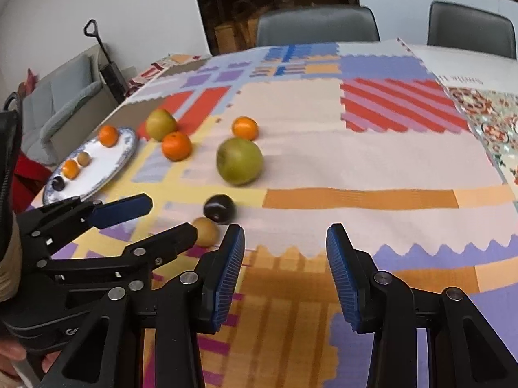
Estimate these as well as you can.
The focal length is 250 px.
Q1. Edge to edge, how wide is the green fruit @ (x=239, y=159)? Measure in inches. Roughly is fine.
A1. approx. 2in

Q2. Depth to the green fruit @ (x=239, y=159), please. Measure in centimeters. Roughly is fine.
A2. approx. 24cm

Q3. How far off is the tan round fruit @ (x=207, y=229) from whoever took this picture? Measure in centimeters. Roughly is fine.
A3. approx. 20cm

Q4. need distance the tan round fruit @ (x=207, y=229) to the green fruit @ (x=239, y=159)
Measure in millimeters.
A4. approx. 73mm

